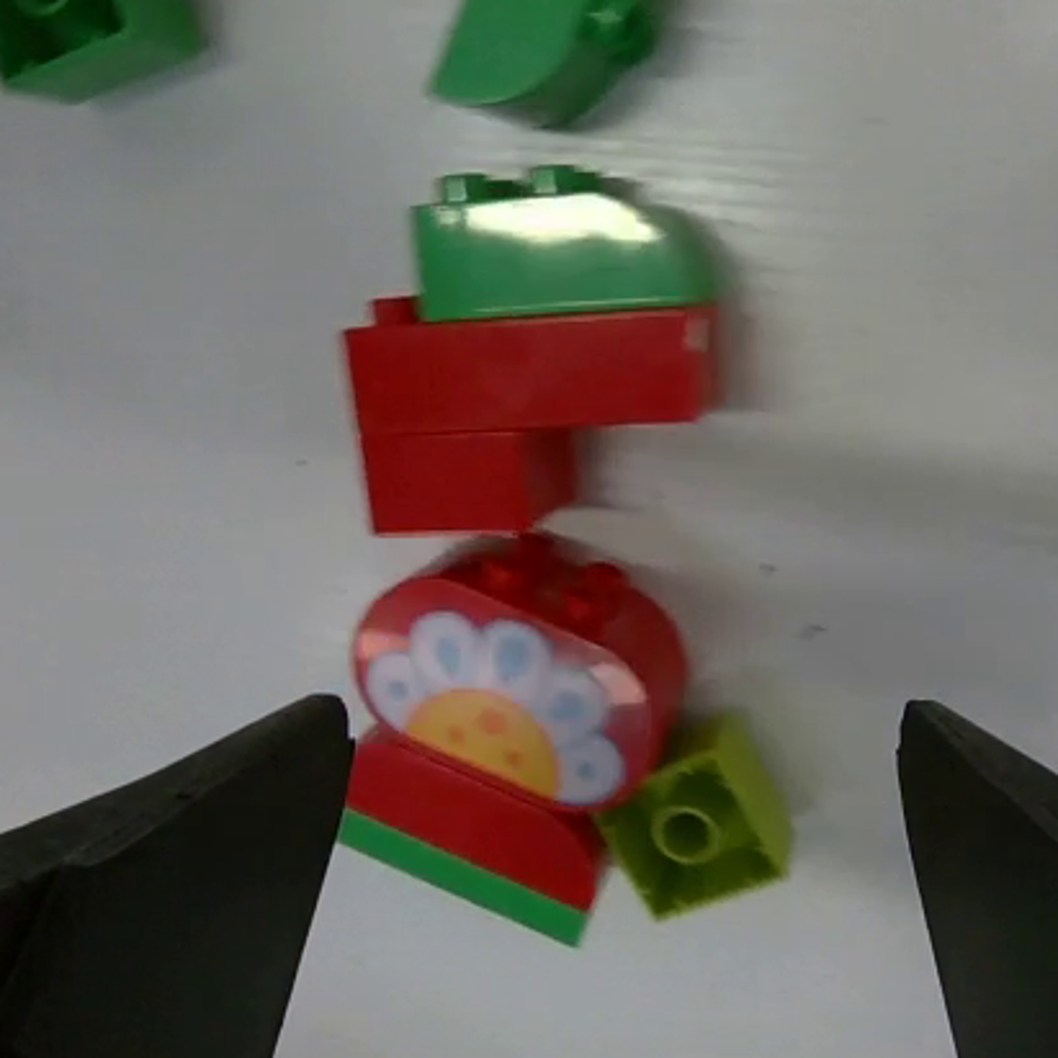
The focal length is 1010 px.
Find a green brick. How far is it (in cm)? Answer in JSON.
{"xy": [65, 39], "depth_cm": 18.6}
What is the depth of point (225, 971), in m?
0.11
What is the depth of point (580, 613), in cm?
19.1
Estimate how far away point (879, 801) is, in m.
0.22
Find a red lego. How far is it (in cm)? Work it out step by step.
Location: (523, 665)
Edges: (378, 598), (668, 726)
Size in the image = sqrt((668 - 378)^2 + (726 - 598)^2) = 317 px
True size ≈ 6.1 cm
Distance from the camera = focal length * true size / size in the image = 1010 * 6.1 / 317 = 19.4 cm
